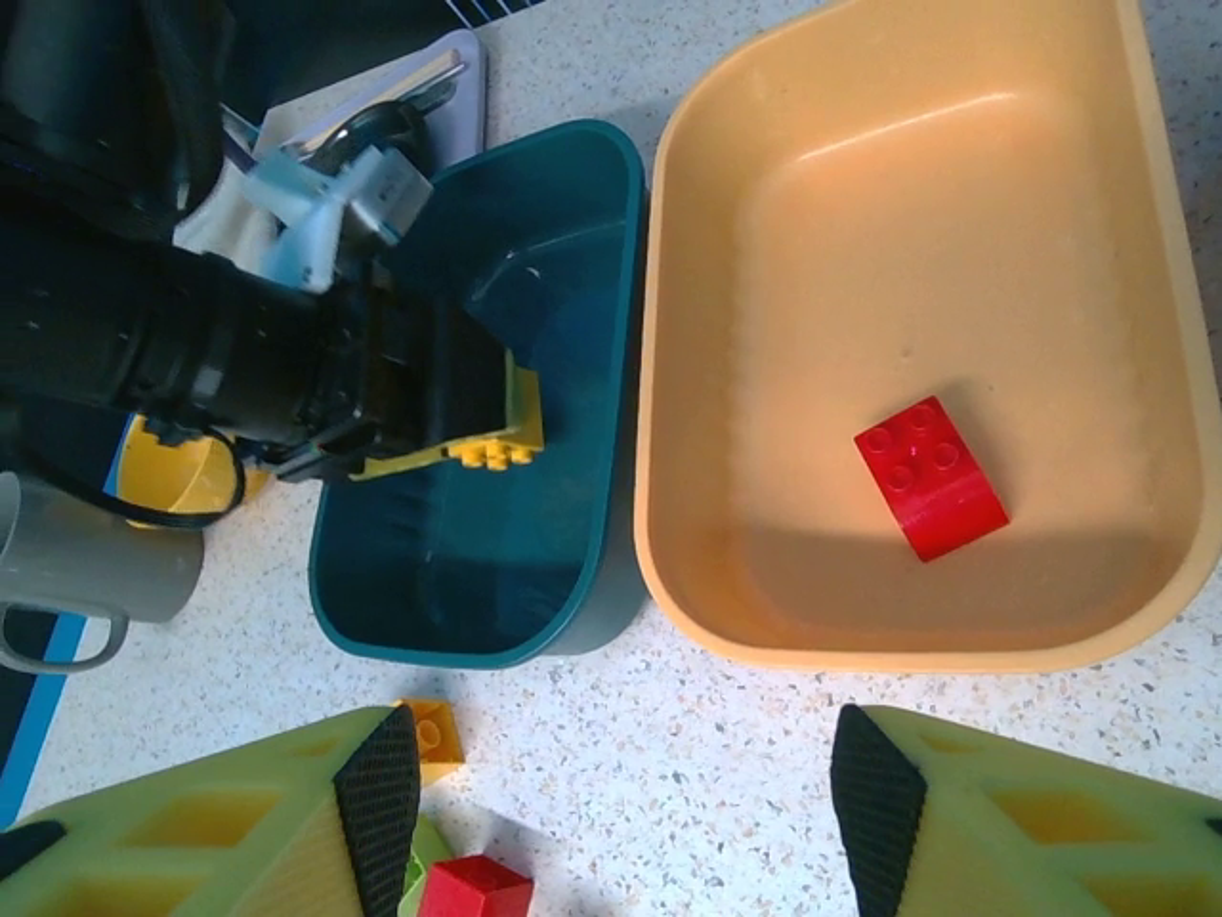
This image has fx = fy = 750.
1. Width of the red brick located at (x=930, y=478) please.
3.1 cm or so.
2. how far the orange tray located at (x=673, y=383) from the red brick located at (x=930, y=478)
They're about 9.7 cm apart.
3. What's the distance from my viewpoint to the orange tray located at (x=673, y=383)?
Its depth is about 28.3 cm.
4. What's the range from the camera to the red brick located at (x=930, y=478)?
Close to 25.2 cm.
